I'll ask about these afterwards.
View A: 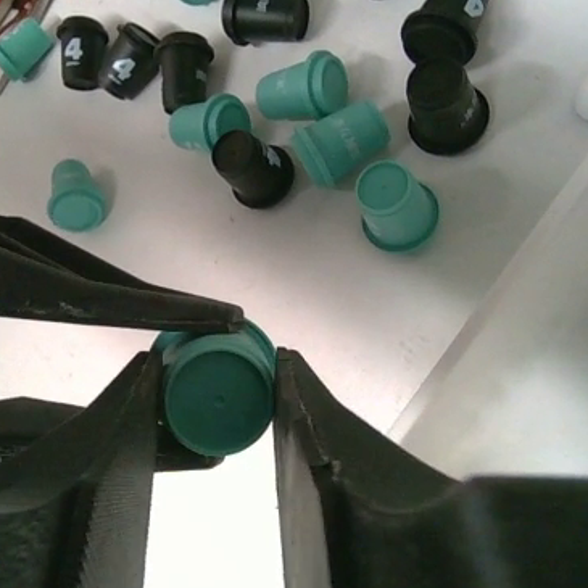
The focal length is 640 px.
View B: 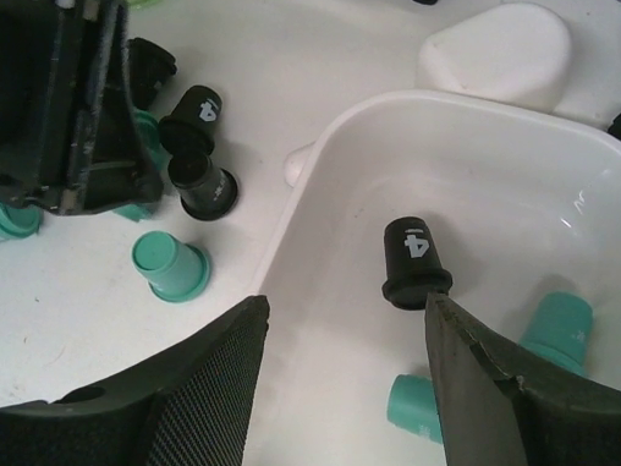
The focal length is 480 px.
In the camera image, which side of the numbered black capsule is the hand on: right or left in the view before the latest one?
right
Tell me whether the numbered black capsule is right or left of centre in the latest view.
right
